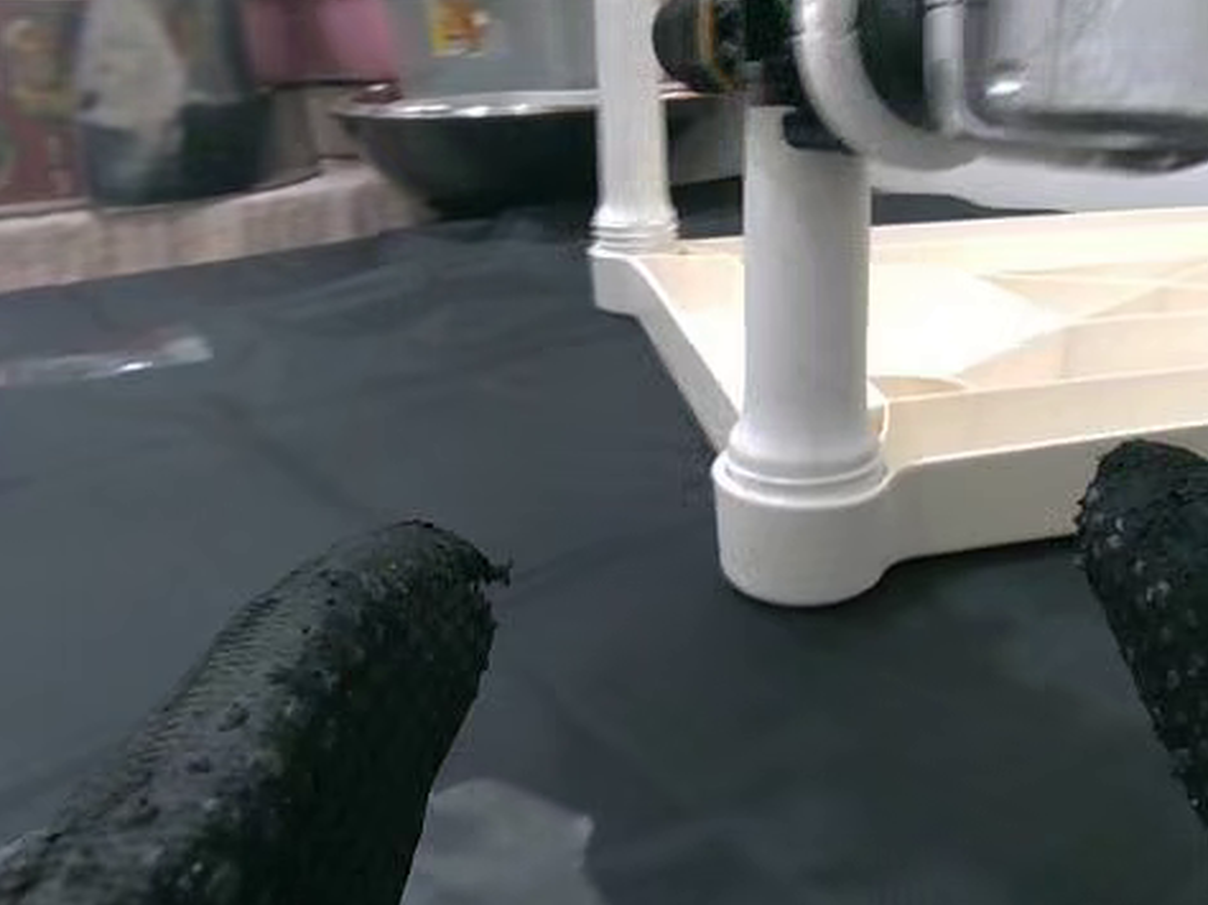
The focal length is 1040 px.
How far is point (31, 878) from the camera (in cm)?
5.3
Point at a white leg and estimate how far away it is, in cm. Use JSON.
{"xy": [801, 477], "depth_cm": 26.5}
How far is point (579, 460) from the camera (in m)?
0.37
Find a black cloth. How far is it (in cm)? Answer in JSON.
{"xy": [898, 847], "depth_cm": 20.0}
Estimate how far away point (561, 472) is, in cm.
36.3
